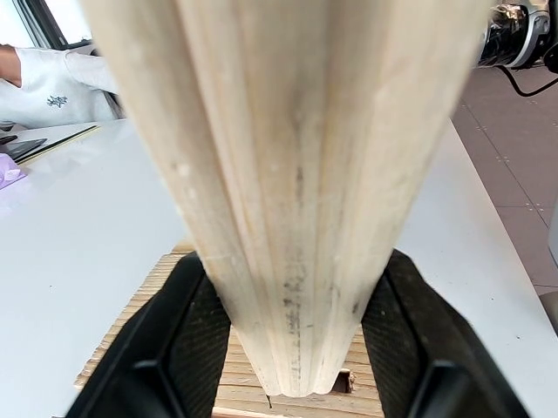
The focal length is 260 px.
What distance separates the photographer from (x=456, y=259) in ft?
0.848

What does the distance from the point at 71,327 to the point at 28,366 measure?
0.043 m

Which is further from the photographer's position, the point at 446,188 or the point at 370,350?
the point at 446,188

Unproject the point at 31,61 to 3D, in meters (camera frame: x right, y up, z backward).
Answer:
(-0.868, 0.560, -0.879)

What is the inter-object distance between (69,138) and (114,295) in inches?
30.03

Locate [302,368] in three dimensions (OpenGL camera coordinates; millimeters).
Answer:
(5, -53, -99)

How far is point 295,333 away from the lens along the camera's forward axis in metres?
0.080

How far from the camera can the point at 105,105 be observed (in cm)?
105.2

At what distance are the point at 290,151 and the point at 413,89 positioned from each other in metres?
0.020

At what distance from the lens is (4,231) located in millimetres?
430

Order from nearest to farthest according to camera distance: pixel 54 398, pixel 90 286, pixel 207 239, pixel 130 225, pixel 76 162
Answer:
pixel 207 239 → pixel 54 398 → pixel 90 286 → pixel 130 225 → pixel 76 162

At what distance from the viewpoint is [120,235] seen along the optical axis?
370 mm

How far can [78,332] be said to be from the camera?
258 mm

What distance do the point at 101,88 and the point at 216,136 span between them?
125.9 cm

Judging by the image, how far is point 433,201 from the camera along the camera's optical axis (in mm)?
332

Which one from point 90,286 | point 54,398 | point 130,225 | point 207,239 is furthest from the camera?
point 130,225

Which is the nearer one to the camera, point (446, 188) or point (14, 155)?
point (446, 188)

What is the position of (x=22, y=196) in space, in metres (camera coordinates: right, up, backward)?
(-0.531, 0.060, -0.526)

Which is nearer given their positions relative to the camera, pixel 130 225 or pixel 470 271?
pixel 470 271

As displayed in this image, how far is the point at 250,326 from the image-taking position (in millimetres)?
82

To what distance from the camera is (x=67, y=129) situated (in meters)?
0.872

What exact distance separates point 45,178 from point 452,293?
2.538 feet

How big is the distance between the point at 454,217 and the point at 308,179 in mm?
319
